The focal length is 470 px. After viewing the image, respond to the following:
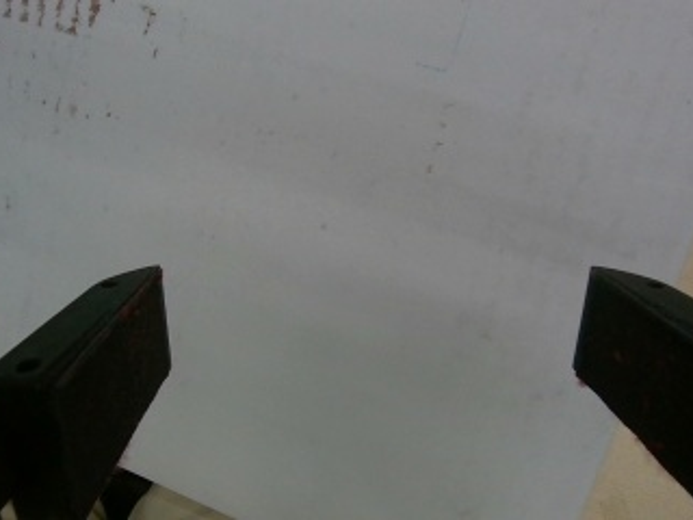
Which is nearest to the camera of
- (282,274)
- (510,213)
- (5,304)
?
(510,213)

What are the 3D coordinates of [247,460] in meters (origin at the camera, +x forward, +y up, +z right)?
(0.275, -0.119, -0.059)

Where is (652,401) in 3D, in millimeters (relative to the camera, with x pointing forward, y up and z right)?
(78, -23, 50)

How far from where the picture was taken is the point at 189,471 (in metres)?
0.282

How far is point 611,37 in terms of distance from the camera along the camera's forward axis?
0.745 ft

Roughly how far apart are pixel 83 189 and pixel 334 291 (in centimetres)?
16.5

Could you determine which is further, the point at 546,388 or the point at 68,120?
the point at 68,120

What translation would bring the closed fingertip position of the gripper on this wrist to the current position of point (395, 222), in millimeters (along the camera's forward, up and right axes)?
(137, 29, 22)

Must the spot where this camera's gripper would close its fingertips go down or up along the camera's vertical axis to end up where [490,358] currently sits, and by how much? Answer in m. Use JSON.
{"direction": "down", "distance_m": 0.043}

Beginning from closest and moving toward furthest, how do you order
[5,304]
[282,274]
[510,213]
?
[510,213] → [282,274] → [5,304]

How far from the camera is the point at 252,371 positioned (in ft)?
0.884

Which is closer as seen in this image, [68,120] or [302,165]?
[302,165]

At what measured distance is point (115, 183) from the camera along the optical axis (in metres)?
0.273

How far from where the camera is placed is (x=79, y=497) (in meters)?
0.063

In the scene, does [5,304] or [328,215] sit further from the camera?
[5,304]

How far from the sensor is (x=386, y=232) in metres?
0.250

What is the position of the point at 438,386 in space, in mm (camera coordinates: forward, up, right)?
(253, -68, 49)

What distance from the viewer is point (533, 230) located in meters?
0.239

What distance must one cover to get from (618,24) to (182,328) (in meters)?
0.275

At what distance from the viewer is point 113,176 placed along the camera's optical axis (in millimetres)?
273

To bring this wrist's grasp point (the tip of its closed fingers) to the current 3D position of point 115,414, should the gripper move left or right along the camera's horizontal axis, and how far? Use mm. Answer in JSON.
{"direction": "left", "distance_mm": 40}

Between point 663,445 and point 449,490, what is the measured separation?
0.204 meters

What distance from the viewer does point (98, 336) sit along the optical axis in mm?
68

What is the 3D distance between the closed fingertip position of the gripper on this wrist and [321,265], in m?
0.146

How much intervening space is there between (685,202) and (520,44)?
10.8 cm

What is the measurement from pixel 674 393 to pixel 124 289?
9.1 cm

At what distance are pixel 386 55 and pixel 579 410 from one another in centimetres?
20.7
